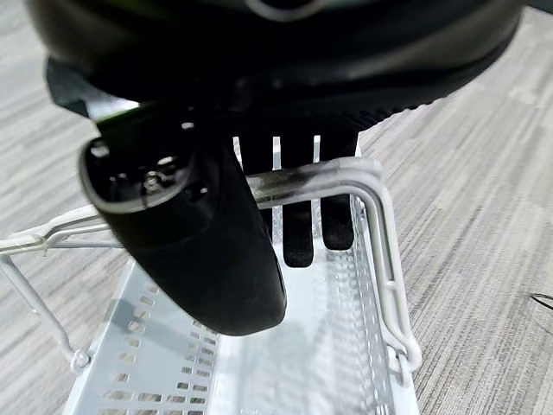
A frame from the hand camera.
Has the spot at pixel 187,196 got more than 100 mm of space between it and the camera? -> No
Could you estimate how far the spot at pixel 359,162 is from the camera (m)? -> Around 0.084 m
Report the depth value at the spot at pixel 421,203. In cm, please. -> Around 74.9 cm
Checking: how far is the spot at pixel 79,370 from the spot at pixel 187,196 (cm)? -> Around 26.5 cm
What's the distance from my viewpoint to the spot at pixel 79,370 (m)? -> Around 0.222 m
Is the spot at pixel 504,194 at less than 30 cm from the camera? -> No
